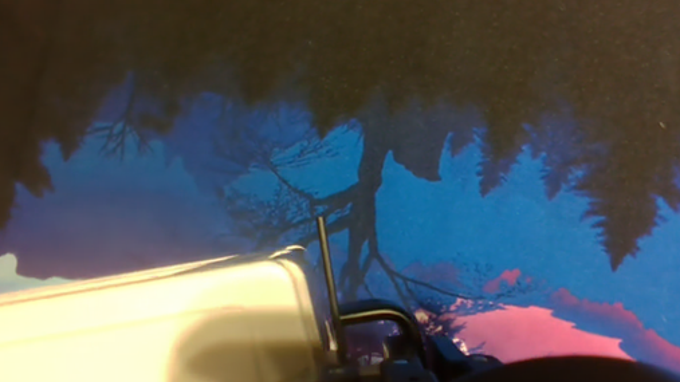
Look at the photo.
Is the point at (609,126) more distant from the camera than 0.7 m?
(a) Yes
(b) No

b

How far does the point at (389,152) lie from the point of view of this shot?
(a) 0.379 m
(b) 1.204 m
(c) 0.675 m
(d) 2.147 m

a

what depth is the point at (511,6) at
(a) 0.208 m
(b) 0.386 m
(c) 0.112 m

b

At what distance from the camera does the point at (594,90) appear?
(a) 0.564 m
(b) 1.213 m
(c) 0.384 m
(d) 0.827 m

c

